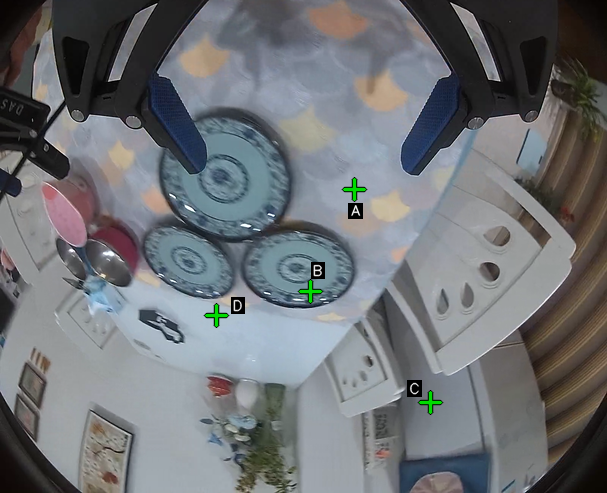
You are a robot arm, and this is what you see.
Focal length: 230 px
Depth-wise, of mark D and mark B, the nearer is mark B.
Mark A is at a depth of twenty-seven centimetres.
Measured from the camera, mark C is seventy-two centimetres away.
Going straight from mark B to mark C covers eighty-eight centimetres.
